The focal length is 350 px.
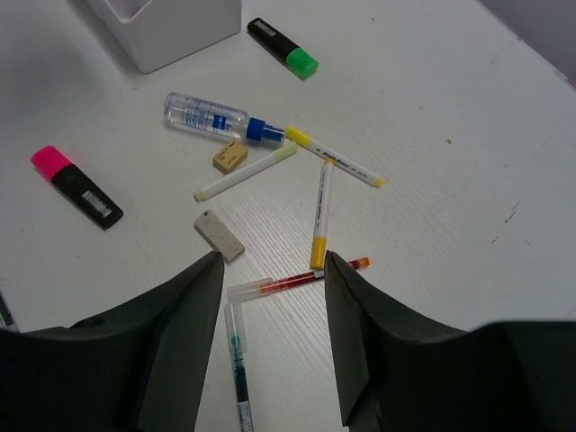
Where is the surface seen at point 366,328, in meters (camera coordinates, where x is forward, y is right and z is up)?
(0.076, 0.017, -0.023)

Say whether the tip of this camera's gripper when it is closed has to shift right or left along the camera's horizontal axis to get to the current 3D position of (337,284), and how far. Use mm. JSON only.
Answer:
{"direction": "right", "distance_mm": 22}

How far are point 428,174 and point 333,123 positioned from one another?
12.5 centimetres

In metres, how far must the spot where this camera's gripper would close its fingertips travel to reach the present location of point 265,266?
0.199

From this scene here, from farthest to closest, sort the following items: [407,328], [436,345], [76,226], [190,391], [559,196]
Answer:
1. [559,196]
2. [76,226]
3. [190,391]
4. [407,328]
5. [436,345]

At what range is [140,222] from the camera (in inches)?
13.68

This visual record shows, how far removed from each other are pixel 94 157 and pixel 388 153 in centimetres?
32.3

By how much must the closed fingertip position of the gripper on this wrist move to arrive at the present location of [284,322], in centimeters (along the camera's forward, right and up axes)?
(17.9, 0.3, -7.8)

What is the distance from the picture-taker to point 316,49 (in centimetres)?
45.3

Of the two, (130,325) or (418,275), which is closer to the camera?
(130,325)

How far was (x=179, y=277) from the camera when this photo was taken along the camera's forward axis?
113mm

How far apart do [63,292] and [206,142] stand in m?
0.202

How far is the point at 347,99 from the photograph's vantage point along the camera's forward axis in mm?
430

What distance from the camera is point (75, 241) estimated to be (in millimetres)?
334

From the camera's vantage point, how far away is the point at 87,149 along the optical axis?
0.369 metres

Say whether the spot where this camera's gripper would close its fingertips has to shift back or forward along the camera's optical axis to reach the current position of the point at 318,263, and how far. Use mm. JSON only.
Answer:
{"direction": "forward", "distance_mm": 195}

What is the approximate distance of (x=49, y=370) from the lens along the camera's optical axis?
47 mm

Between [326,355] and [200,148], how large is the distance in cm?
24.9

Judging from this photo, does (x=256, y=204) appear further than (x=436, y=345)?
Yes

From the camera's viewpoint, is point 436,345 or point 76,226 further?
point 76,226

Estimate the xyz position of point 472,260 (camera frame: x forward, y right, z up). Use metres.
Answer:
(0.372, 0.196, -0.042)

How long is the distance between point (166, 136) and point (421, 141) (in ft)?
0.969

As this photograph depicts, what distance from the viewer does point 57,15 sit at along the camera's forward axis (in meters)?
0.428

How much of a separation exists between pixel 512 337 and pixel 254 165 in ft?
1.159

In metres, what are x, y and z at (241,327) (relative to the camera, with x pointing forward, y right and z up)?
(0.321, -0.043, -0.097)

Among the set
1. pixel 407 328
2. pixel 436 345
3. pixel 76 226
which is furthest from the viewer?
pixel 76 226

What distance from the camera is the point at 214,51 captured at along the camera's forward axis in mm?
434
